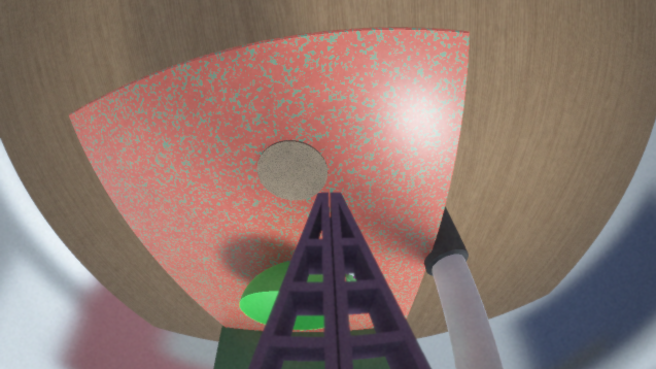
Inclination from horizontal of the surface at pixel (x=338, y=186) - 0 degrees
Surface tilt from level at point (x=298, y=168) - 0 degrees
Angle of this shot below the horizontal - 52 degrees
